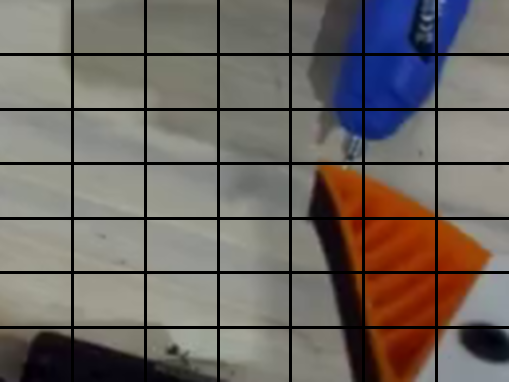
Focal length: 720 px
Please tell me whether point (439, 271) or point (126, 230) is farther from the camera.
point (126, 230)
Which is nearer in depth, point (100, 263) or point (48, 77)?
point (48, 77)
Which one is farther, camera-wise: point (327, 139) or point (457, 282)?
point (327, 139)
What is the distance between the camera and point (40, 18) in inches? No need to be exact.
about 14 inches
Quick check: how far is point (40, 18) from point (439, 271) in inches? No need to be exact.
about 11 inches
